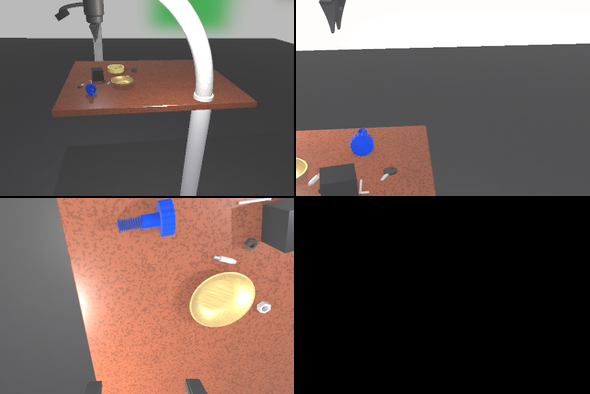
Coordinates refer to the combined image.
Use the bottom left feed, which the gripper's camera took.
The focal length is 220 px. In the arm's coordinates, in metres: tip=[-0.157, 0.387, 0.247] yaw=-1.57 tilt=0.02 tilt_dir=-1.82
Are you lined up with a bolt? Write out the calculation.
Bolt: pixel (153, 219)
Where the gripper would land: (125, 245)
Error right in the picture ~ 0.037 m
Error up in the picture ~ 0.045 m
Picture right, in the arm's axes = (cos(yaw), sin(yaw)) = (cos(-1.57), sin(-1.57)) = (0.001, -1.000)
Picture up, in the arm's axes = (-sin(yaw), cos(yaw)) = (1.000, 0.001)
Move = error right * picture right + error up * picture up = 0.037 * (0.001, -1.000) + 0.045 * (1.000, 0.001) = (0.045, -0.037) m
Goal = tip + move = (-0.157, 0.387) + (0.045, -0.037) = (-0.112, 0.350) m
Distance to move = sqrt(0.045**2 + (-0.037)**2) = 0.058 m
Lined up (within 0.02 m)? 0.058 >= 0.02, so no
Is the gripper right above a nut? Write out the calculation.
Nut: pixel (253, 245)
Where the gripper would land: (125, 245)
Error right in the picture ~ 0.203 m
Error up in the picture ~ -0.003 m
Picture right, in the arm's axes = (cos(yaw), sin(yaw)) = (cos(-1.57), sin(-1.57)) = (0.001, -1.000)
Picture up, in the arm's axes = (-sin(yaw), cos(yaw)) = (1.000, 0.001)
Move = error right * picture right + error up * picture up = 0.203 * (0.001, -1.000) + (-0.003) * (1.000, 0.001) = (-0.003, -0.203) m
Goal = tip + move = (-0.157, 0.387) + (-0.003, -0.203) = (-0.160, 0.184) m
Distance to move = sqrt((-0.003)**2 + (-0.203)**2) = 0.203 m
Lined up (within 0.02 m)? 0.203 >= 0.02, so no
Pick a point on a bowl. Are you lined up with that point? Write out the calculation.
Bowl: pixel (222, 299)
Where the gripper would land: (125, 245)
Error right in the picture ~ 0.175 m
Error up in the picture ~ -0.104 m
Picture right, in the arm's axes = (cos(yaw), sin(yaw)) = (cos(-1.57), sin(-1.57)) = (0.001, -1.000)
Picture up, in the arm's axes = (-sin(yaw), cos(yaw)) = (1.000, 0.001)
Move = error right * picture right + error up * picture up = 0.175 * (0.001, -1.000) + (-0.104) * (1.000, 0.001) = (-0.104, -0.175) m
Goal = tip + move = (-0.157, 0.387) + (-0.104, -0.175) = (-0.261, 0.212) m
Distance to move = sqrt((-0.104)**2 + (-0.175)**2) = 0.204 m
Lined up (within 0.02 m)? 0.204 >= 0.02, so no
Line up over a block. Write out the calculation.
Block: pixel (281, 224)
Where the gripper would land: (125, 245)
Error right in the picture ~ 0.207 m
Error up in the picture ~ 0.037 m
Picture right, in the arm's axes = (cos(yaw), sin(yaw)) = (cos(-1.57), sin(-1.57)) = (0.001, -1.000)
Picture up, in the arm's axes = (-sin(yaw), cos(yaw)) = (1.000, 0.001)
Move = error right * picture right + error up * picture up = 0.207 * (0.001, -1.000) + 0.037 * (1.000, 0.001) = (0.037, -0.207) m
Goal = tip + move = (-0.157, 0.387) + (0.037, -0.207) = (-0.120, 0.180) m
Distance to move = sqrt(0.037**2 + (-0.207)**2) = 0.210 m
Lined up before the move (within 0.02 m)? 0.210 >= 0.02, so no
